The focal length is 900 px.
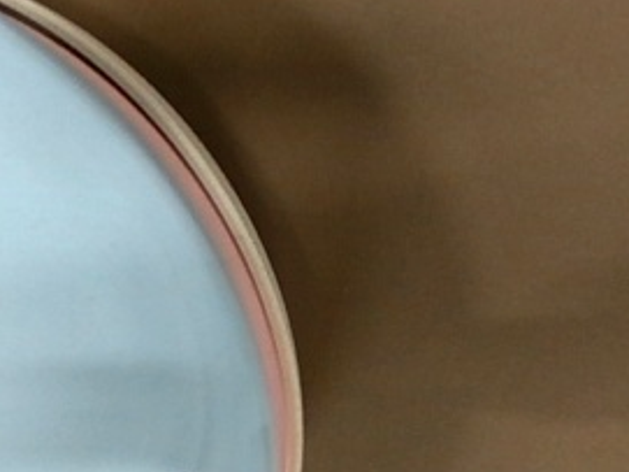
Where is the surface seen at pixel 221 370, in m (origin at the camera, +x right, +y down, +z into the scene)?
(-0.020, 0.028, 0.188)

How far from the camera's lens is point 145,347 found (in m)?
0.193

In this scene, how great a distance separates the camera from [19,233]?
19.1cm

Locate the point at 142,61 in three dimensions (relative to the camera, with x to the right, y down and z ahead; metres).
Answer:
(-0.037, -0.038, 0.192)

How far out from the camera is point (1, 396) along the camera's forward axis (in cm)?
21.2

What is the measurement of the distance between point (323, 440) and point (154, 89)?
9.3cm

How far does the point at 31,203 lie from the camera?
187mm

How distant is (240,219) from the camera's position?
17.3cm

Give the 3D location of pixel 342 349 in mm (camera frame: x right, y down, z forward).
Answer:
(6, 26, 208)

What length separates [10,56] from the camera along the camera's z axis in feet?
0.564

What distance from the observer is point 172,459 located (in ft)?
0.661

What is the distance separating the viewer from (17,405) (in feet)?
0.694

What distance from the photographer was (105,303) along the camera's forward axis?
0.192 meters
